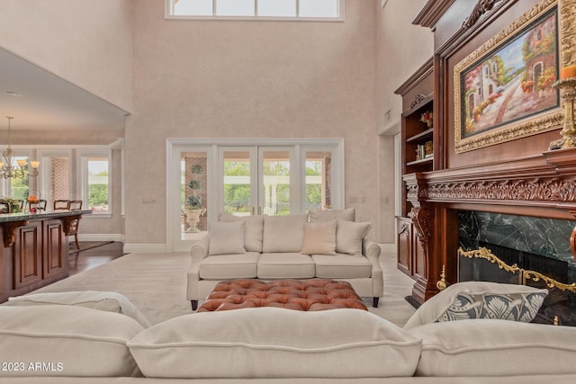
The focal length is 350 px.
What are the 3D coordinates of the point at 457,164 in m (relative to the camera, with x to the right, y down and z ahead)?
(1.44, -0.24, 2.98)

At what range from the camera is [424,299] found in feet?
11.1

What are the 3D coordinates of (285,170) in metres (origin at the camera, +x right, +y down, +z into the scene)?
(-0.05, -0.43, 7.08)

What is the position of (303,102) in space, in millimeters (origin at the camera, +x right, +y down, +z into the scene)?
(308, -1759, 6875)

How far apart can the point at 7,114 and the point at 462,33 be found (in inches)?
322

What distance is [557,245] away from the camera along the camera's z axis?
2.11 meters

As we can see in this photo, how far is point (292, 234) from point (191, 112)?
155 inches

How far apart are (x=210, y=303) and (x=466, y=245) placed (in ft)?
7.38

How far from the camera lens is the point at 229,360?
747 millimetres

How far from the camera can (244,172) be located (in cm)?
707

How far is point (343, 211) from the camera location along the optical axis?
4.20 metres

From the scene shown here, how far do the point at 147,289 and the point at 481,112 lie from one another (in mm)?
3963

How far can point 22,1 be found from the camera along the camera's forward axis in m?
4.02

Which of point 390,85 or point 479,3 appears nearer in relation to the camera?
point 479,3

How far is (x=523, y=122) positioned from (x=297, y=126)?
4.99m

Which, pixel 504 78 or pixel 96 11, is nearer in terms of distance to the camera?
pixel 504 78

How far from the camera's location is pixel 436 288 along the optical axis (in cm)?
334

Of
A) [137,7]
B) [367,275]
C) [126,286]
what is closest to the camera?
[367,275]

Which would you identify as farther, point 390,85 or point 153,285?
point 390,85

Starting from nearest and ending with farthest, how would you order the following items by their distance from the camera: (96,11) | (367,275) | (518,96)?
(518,96)
(367,275)
(96,11)

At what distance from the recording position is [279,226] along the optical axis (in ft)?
13.5

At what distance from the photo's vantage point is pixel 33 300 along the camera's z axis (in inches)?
42.3

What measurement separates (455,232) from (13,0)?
17.3 feet
